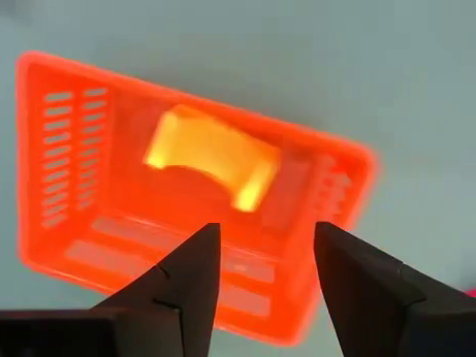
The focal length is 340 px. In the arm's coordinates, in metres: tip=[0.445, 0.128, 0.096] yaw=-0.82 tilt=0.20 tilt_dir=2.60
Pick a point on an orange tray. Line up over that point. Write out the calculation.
Orange tray: pixel (51, 164)
Spot straight below the gripper: (294, 153)
Gap right in the picture ~ -0.122 m
Gap up in the picture ~ 0.001 m
Picture right, in the arm's axes = (cos(yaw), sin(yaw)) = (cos(-0.82), sin(-0.82)) = (0.682, -0.731)
Picture up, in the arm's axes = (-sin(yaw), cos(yaw)) = (0.731, 0.682)
Move = gap right * picture right + gap up * picture up = -0.122 * (0.682, -0.731) + 0.001 * (0.731, 0.682) = (-0.082, 0.090) m
New position = tip + move = (0.445, 0.128) + (-0.082, 0.090) = (0.363, 0.218) m
Distance to move = sqrt((-0.082)**2 + 0.090**2) = 0.122 m
Lined up before moving (within 0.02 m)? 0.122 >= 0.02, so no
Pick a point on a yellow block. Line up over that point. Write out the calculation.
Yellow block: pixel (210, 156)
Spot straight below the gripper: (294, 153)
Gap right in the picture ~ -0.044 m
Gap up in the picture ~ 0.003 m
Picture right, in the arm's axes = (cos(yaw), sin(yaw)) = (cos(-0.82), sin(-0.82)) = (0.682, -0.731)
Picture up, in the arm's axes = (-sin(yaw), cos(yaw)) = (0.731, 0.682)
Move = gap right * picture right + gap up * picture up = -0.044 * (0.682, -0.731) + 0.003 * (0.731, 0.682) = (-0.028, 0.034) m
New position = tip + move = (0.445, 0.128) + (-0.028, 0.034) = (0.417, 0.162) m
Distance to move = sqrt((-0.028)**2 + 0.034**2) = 0.044 m
Lined up before moving (within 0.02 m)? 0.044 >= 0.02, so no
